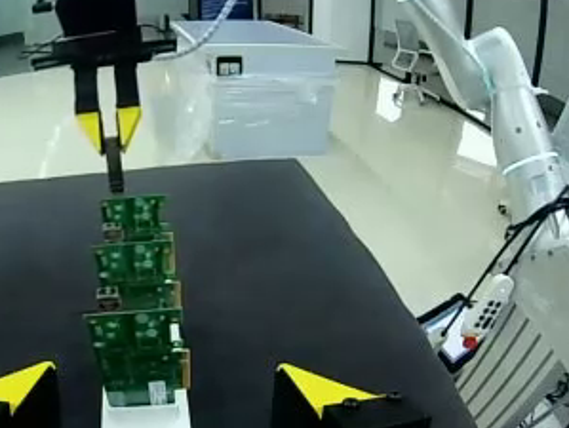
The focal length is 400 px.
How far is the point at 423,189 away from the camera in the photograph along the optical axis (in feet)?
8.70

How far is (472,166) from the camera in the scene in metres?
3.17

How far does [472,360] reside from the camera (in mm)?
739

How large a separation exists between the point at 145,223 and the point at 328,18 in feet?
18.05

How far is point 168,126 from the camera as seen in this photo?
3042 mm

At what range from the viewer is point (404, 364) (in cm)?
41.5

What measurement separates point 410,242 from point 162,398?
195.2cm

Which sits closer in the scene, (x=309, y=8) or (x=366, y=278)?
(x=366, y=278)

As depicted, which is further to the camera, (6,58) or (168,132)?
(6,58)

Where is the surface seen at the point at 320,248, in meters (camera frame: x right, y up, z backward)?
(0.054, -0.049, -0.583)

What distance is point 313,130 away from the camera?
2.73 metres

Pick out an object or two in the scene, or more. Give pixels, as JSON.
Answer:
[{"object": "module", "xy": [113, 162]}]

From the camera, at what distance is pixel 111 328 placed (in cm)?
23.9

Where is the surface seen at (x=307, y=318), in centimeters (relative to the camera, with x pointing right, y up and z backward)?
(3.0, -12.1, -46.1)

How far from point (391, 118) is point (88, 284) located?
3.88 metres

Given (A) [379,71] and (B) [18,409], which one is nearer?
(B) [18,409]

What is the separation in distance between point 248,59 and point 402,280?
153.3cm

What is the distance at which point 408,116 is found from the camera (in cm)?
410.0
